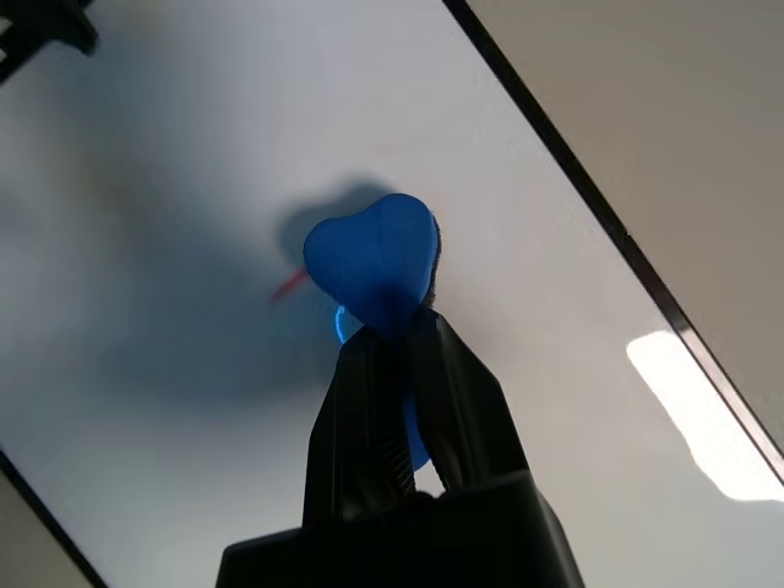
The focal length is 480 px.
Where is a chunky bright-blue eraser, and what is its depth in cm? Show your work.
Location: (368, 252)
Edges: (340, 218), (427, 293)
Size in the image = sqrt((427 - 340)**2 + (293 - 218)**2) = 115 px
True size ~ 3.2 cm
Depth = focal length * true size / size in the image = 480 * 3.2 / 115 = 13.4 cm
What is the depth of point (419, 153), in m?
0.15
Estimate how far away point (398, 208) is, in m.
0.14
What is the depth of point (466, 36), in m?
0.14
